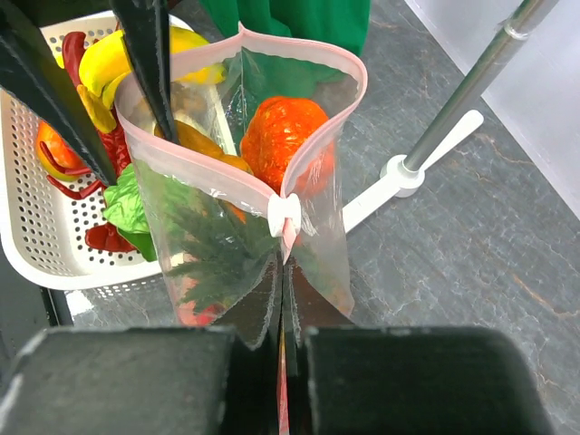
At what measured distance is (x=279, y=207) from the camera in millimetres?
124

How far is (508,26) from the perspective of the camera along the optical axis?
0.958 feet

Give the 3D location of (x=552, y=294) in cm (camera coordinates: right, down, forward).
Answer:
(37.1, 10.8, 49.2)

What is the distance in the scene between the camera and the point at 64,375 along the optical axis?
0.101 feet

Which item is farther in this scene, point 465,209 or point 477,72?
point 465,209

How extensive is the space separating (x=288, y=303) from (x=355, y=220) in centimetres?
38.3

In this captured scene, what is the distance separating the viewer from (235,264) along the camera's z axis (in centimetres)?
17.4

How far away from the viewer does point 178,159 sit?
14.1 cm

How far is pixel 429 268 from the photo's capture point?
481mm

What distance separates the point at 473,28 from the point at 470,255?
395mm

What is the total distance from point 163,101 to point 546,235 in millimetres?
586

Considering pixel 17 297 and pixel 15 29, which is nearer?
pixel 15 29

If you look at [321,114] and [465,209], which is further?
[465,209]

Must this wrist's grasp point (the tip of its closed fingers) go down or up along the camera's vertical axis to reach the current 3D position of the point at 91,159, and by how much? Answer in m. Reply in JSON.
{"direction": "up", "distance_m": 0.047}

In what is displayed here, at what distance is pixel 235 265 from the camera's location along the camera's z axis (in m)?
0.175

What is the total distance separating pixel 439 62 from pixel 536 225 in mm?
328

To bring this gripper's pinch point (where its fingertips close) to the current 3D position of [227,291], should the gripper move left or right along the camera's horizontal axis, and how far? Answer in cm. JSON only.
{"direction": "left", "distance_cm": 3.0}

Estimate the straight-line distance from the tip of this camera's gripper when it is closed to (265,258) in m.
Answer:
0.013

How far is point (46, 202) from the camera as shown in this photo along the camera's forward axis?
16.25 inches

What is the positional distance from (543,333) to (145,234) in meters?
0.519

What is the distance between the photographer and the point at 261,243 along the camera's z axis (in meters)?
0.154

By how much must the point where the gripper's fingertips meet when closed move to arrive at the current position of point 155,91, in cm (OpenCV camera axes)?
(-5.5, -7.5, 0.2)

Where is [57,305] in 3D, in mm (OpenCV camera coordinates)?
(-265, 101, 403)

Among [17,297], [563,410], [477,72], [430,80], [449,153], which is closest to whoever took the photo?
[477,72]

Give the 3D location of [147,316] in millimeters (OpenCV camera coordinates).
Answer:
(-163, 114, 408)

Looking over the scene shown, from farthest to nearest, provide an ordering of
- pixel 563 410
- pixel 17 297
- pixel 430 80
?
pixel 430 80 → pixel 563 410 → pixel 17 297

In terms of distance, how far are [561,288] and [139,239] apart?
0.565 m
